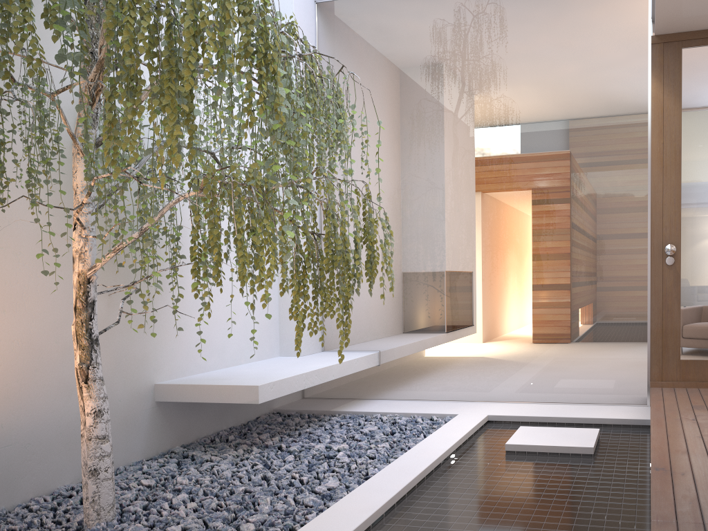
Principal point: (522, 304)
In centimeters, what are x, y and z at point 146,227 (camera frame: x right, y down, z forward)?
(-153, -32, 238)

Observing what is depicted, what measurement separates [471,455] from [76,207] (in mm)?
2153

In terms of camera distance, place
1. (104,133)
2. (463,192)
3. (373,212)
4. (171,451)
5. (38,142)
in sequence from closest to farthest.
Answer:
1. (104,133)
2. (38,142)
3. (373,212)
4. (171,451)
5. (463,192)

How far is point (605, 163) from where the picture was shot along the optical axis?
416 centimetres

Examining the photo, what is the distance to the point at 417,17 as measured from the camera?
174 inches

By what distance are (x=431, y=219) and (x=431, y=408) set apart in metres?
1.43

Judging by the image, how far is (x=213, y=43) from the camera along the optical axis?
5.65ft

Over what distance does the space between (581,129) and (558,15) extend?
0.84 meters

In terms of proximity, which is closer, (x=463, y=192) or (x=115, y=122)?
(x=115, y=122)

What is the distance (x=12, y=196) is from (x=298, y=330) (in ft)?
4.98

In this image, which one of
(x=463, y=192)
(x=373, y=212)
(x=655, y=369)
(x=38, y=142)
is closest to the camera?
(x=38, y=142)

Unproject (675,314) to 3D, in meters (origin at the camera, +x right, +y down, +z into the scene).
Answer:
(1.11, 0.07, 4.09)

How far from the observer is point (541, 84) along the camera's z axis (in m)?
4.23

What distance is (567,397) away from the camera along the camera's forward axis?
429 cm

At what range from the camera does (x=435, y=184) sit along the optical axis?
444cm

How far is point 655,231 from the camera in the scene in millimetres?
4091

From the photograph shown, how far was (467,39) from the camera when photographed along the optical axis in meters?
4.34

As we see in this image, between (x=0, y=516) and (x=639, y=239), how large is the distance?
372 centimetres

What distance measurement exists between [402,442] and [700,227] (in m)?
2.43

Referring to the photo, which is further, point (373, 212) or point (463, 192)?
point (463, 192)

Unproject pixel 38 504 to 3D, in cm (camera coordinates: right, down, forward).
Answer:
(-217, 91, 265)

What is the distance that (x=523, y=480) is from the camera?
2.84 meters

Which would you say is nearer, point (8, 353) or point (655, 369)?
point (8, 353)
